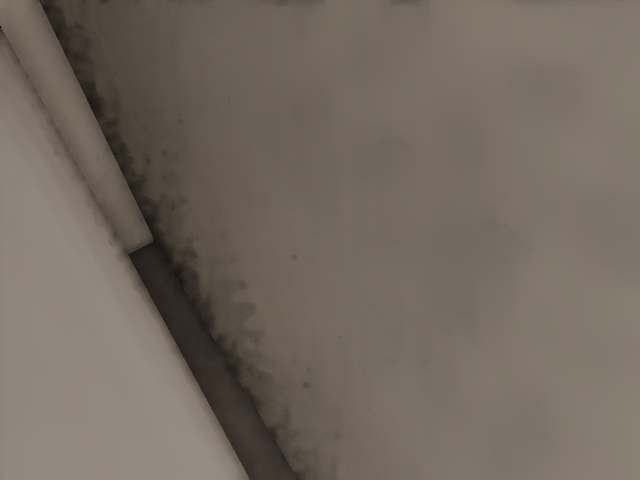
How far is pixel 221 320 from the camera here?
1085mm

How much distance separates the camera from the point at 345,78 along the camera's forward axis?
0.619 feet

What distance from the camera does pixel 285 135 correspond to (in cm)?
26.7

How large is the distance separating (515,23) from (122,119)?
878 mm

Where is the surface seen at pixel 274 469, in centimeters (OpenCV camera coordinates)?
(-11.4, 57.4, 136.0)

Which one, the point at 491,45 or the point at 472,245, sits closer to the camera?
the point at 491,45

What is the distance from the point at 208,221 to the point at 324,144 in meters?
0.41

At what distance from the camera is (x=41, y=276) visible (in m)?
0.06

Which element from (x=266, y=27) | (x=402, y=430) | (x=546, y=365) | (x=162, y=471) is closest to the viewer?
(x=162, y=471)

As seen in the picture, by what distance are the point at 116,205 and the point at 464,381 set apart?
164.9cm

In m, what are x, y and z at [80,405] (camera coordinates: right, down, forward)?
(-0.021, 0.014, 0.048)

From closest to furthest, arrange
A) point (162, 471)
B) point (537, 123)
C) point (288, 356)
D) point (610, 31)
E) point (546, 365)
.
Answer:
point (162, 471) < point (610, 31) < point (537, 123) < point (546, 365) < point (288, 356)

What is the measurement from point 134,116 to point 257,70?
21.29 inches

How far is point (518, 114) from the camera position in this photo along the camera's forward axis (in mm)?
126

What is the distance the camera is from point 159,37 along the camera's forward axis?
15.68 inches

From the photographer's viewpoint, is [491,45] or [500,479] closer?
[491,45]

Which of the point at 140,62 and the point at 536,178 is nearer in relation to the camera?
the point at 536,178

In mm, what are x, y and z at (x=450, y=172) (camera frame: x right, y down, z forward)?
(39, -20, 161)

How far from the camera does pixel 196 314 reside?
167.8 centimetres

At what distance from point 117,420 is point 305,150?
0.20m

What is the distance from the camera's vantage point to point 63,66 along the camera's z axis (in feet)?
4.46

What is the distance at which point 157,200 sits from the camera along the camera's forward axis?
1049 millimetres

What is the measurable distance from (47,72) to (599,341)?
1.49m
